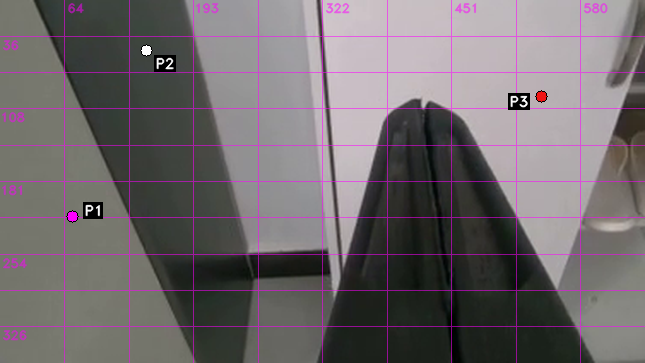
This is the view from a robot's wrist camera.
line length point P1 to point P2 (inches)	6.4
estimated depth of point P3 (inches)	16.0
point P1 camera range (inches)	20.5
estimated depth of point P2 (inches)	21.0
